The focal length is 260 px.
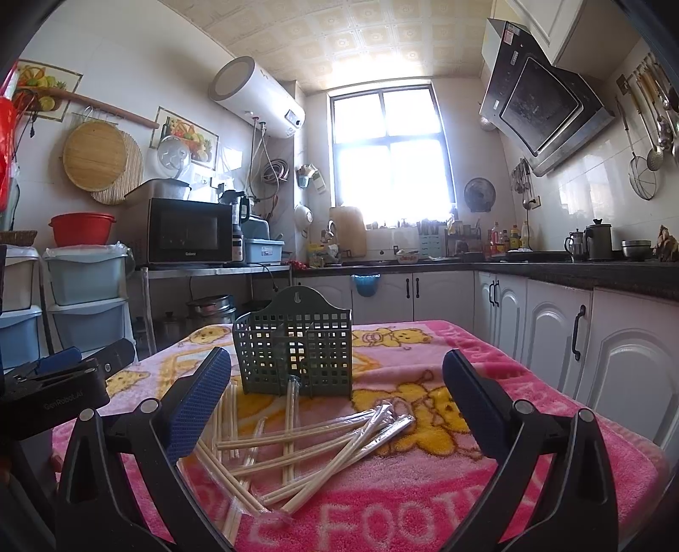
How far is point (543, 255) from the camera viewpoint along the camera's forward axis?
0.954 metres

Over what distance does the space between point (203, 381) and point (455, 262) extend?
175.6 centimetres

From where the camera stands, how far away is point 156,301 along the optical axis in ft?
3.724

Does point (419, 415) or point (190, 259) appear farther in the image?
point (190, 259)

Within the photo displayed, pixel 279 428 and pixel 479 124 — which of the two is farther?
pixel 479 124

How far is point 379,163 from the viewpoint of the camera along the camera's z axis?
2.328m

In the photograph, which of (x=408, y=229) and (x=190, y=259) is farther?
(x=408, y=229)

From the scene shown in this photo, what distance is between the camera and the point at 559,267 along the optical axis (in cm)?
47.4

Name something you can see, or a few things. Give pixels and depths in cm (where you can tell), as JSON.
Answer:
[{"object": "chopsticks", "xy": [314, 446], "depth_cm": 23.6}, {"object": "slotted holder", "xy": [293, 344]}]

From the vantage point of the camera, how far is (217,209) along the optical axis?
3.381ft

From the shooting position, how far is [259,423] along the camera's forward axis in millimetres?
282

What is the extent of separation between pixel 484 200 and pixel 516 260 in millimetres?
1128

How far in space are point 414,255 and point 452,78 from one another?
6.671 ft

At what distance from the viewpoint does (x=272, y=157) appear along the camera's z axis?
6.946ft

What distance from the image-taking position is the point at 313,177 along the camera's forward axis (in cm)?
234.1

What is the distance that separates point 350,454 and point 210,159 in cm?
187.7

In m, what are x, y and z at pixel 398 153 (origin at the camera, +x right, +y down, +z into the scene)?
(0.598, -1.219, 2.271)

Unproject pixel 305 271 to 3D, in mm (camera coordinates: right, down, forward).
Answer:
(-225, -56, 1849)
